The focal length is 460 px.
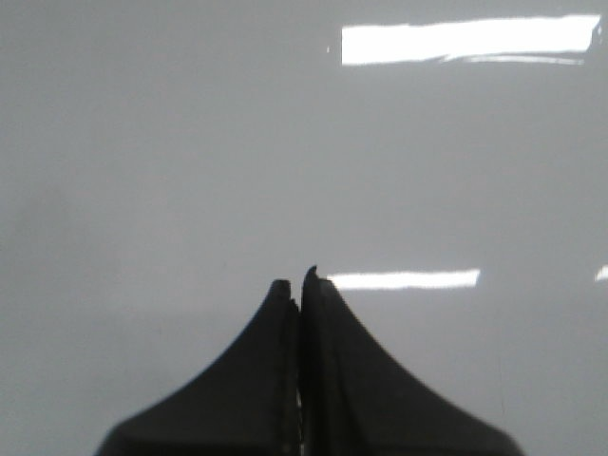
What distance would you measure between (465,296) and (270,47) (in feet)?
0.946

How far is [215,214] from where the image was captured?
0.418 m

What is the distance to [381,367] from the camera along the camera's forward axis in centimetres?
8.1

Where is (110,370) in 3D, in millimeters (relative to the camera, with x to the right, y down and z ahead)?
(-163, 138, 395)

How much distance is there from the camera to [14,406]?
0.391 metres

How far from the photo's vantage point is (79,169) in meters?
0.423

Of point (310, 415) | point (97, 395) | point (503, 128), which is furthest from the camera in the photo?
point (503, 128)

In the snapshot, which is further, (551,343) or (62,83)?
(62,83)

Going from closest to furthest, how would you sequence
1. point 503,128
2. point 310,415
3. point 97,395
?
point 310,415, point 97,395, point 503,128

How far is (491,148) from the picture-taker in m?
0.428

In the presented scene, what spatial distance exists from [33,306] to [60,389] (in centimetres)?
7.4

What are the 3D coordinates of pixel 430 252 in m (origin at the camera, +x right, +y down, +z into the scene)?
(0.112, 0.040, 0.416)

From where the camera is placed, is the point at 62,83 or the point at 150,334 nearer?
the point at 150,334

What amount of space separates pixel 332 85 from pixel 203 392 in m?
0.394

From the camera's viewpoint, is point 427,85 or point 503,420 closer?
point 503,420

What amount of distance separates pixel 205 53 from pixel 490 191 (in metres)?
0.292

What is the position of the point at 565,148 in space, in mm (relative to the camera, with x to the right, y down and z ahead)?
(238, -53, 428)

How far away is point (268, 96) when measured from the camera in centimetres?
43.3

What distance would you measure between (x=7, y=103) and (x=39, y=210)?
0.105m

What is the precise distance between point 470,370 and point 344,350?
35.8 centimetres

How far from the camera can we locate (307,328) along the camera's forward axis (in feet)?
0.359

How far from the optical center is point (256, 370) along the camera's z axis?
0.254 ft

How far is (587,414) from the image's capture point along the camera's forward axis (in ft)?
1.289
